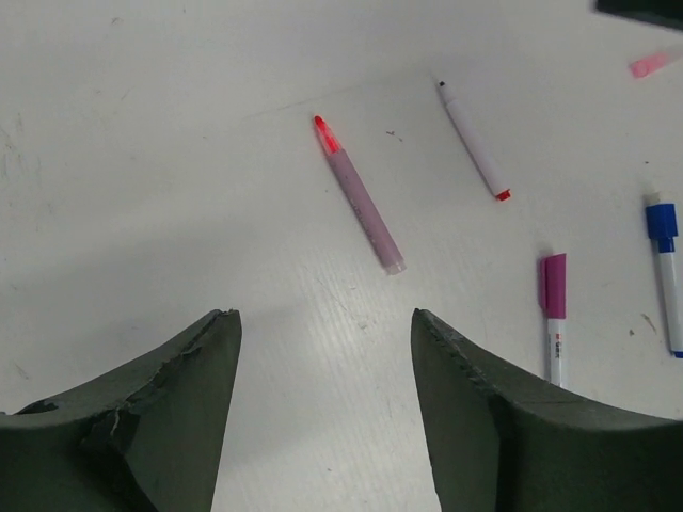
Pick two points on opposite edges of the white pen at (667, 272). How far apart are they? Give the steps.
Real size ~ 11.3 cm
Endpoints: (658, 193), (678, 357)
Size in the image = sqrt((678 - 658)**2 + (357 - 193)**2) = 165 px
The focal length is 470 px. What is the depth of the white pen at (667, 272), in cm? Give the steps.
Depth = focal length * real size / size in the image = 470 * 11.3 / 165 = 32.2 cm
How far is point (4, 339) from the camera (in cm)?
23.9
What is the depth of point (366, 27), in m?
0.295
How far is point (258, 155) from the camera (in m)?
0.274
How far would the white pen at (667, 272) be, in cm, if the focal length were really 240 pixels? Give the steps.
Depth = focal length * real size / size in the image = 240 * 11.3 / 165 = 16.4 cm
